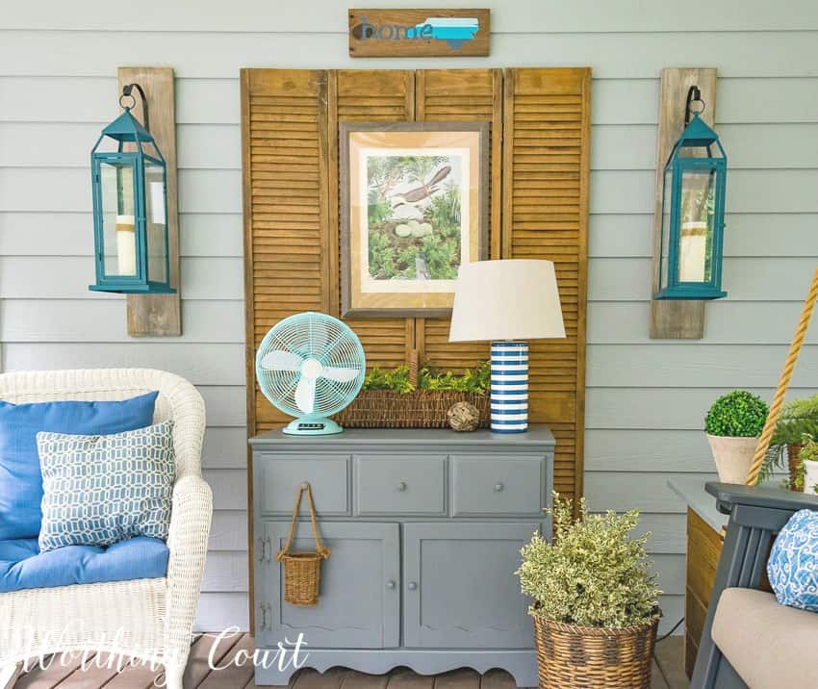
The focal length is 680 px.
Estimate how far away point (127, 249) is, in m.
2.430
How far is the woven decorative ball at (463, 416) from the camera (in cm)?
240.6
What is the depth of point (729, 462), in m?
2.053
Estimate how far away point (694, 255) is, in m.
2.430
